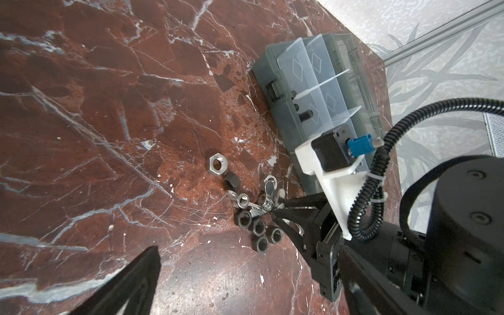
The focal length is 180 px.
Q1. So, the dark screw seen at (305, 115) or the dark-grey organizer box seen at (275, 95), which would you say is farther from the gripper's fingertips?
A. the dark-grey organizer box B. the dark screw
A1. B

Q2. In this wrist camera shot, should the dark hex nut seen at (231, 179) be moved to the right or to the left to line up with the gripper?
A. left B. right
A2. B

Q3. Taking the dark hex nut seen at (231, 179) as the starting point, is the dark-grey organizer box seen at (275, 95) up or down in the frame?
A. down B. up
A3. B

